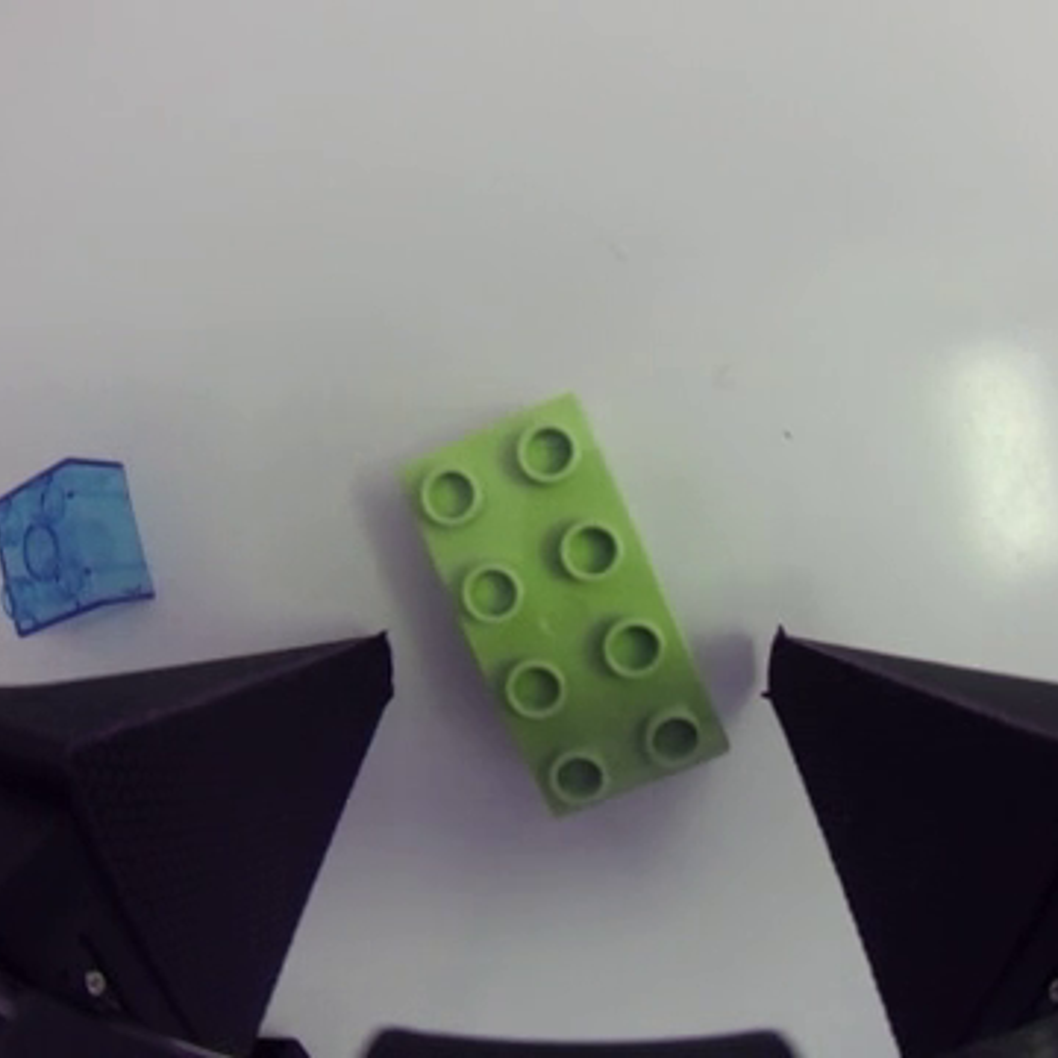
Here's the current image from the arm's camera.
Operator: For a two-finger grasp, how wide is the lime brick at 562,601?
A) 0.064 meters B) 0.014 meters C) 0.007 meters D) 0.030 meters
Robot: D) 0.030 meters
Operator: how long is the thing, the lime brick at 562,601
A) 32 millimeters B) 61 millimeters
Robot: B) 61 millimeters
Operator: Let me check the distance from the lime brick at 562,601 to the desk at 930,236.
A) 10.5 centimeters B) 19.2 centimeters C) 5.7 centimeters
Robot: A) 10.5 centimeters
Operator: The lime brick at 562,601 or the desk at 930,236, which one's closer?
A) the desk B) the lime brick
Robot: B) the lime brick
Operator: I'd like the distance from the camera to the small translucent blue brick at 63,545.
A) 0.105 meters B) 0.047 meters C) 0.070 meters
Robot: A) 0.105 meters
